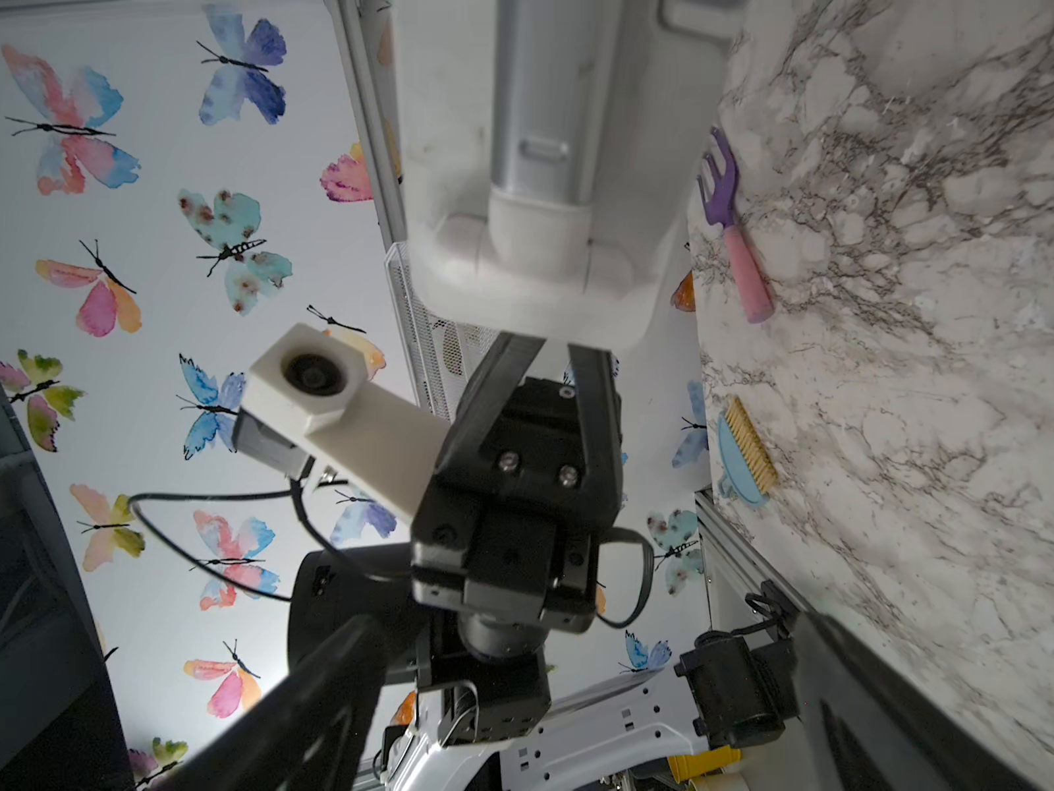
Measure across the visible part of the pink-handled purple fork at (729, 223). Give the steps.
True size ≈ 19.1 cm
Opposite edges: (711, 155), (756, 323)
Size in the image = √((756 − 711)² + (323 − 155)²) = 174 px
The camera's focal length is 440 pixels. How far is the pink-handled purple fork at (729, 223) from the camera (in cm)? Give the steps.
Depth = focal length × true size / size in the image = 440 × 19.1 / 174 = 48.3 cm
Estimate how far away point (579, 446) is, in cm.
14.8
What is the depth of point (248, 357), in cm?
61.6
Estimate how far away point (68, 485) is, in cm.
61.6
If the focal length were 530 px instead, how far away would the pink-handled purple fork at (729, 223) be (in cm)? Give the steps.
Depth = focal length × true size / size in the image = 530 × 19.1 / 174 = 58.2 cm
